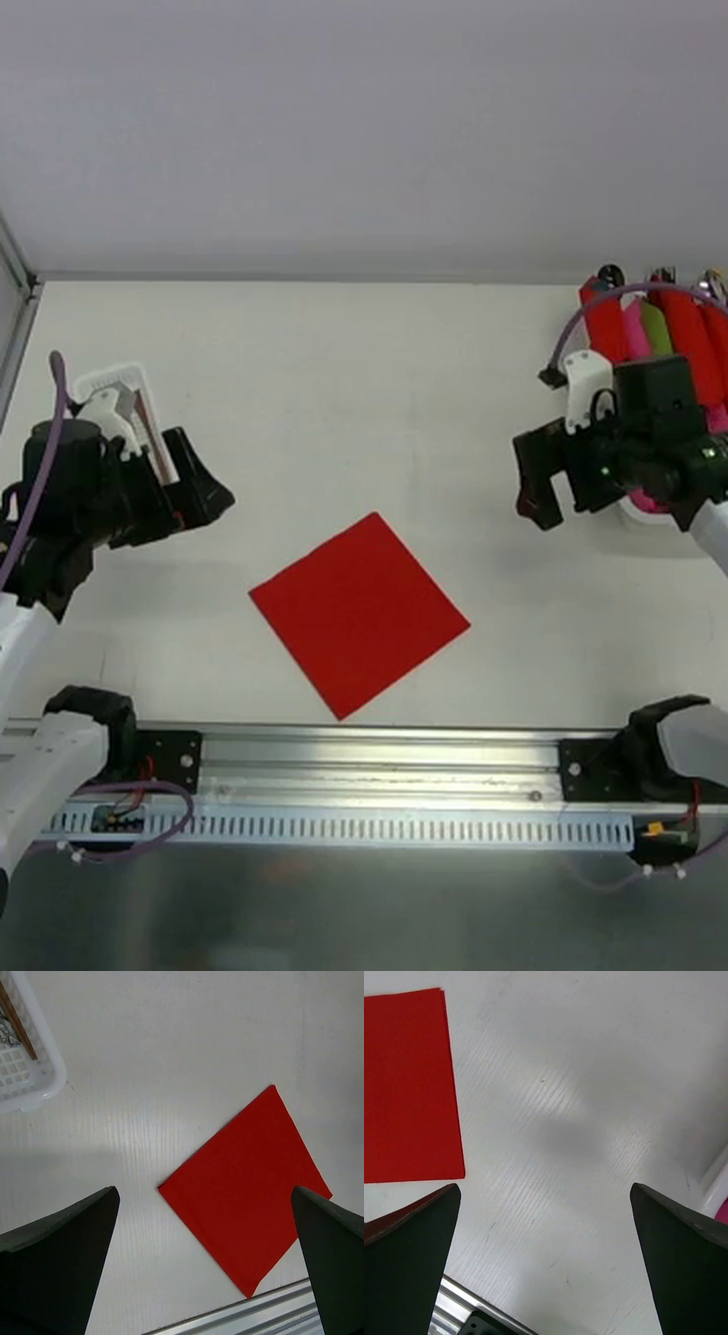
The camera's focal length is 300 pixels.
> What's the camera's distance to the white basket at pixel (8, 1084)? Measure in cm. Roughly is fine. Reply in plain English.
Close to 25 cm.
> is the white basket at pixel (8, 1084) on the gripper's right side
Nope
